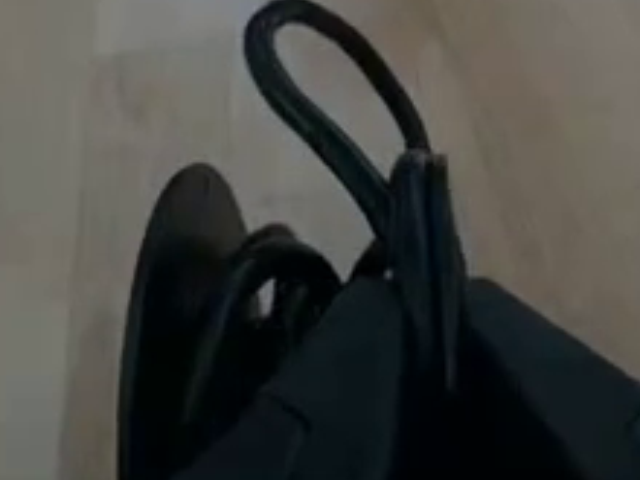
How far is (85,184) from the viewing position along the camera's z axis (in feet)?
0.684

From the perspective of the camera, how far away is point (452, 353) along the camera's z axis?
0.303 ft

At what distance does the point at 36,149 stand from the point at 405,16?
0.304 feet

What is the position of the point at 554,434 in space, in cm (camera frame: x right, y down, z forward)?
(1.7, 1.4, 7.0)

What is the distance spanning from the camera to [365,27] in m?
0.226

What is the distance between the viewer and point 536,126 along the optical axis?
197 mm

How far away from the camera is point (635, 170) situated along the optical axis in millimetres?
185

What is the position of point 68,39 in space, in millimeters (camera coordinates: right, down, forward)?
(-65, -52, 242)

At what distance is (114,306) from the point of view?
18.6cm

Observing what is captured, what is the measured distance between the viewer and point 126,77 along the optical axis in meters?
0.229

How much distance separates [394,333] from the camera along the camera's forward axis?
8.9 centimetres

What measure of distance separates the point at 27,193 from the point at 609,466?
0.170 meters

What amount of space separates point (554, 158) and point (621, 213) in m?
0.019

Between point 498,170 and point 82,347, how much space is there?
0.290 feet

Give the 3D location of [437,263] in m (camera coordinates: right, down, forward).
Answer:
(0.013, 0.002, 0.105)

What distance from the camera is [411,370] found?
8.7 cm
